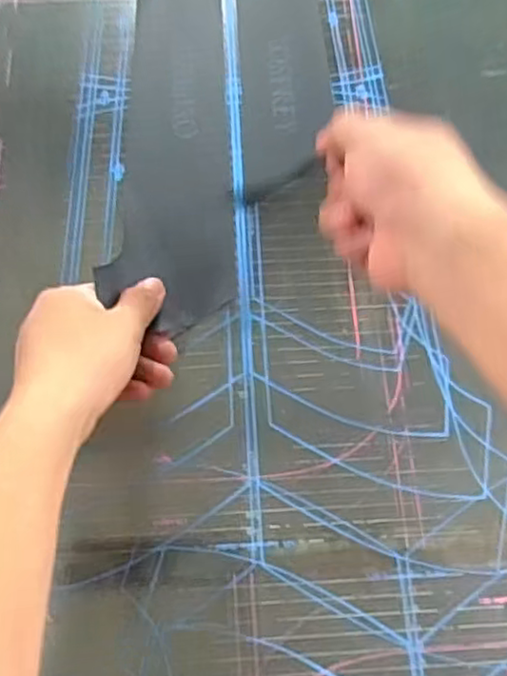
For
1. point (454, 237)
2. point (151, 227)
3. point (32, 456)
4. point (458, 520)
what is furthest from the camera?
point (151, 227)

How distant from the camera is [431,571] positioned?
0.40 metres

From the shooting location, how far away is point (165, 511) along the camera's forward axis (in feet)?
1.34

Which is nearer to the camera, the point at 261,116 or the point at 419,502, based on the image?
the point at 419,502

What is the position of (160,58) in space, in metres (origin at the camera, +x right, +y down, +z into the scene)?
(-0.077, -0.229, 0.540)

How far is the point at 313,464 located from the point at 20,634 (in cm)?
21.0

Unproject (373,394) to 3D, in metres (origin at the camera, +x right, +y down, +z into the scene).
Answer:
(0.080, 0.038, 0.439)

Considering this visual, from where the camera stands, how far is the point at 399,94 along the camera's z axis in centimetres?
54.7

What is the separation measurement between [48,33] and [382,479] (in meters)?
0.46

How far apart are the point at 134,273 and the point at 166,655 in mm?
241

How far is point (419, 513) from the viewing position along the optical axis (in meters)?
0.41

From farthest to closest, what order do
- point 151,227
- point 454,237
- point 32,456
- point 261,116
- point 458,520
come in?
1. point 261,116
2. point 151,227
3. point 458,520
4. point 32,456
5. point 454,237

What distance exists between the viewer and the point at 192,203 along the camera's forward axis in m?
0.49

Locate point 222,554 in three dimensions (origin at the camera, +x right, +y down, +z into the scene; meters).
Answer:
(-0.019, 0.133, 0.399)

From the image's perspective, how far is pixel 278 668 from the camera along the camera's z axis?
0.38 m

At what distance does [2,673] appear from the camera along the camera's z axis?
250mm

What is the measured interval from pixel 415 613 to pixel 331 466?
9.9 cm

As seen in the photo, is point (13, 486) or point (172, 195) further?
point (172, 195)

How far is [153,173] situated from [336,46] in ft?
0.65

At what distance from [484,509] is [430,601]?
6.7cm

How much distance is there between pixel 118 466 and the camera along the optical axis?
0.41 m

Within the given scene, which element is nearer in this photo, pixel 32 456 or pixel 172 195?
pixel 32 456

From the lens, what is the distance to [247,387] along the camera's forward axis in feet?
1.44
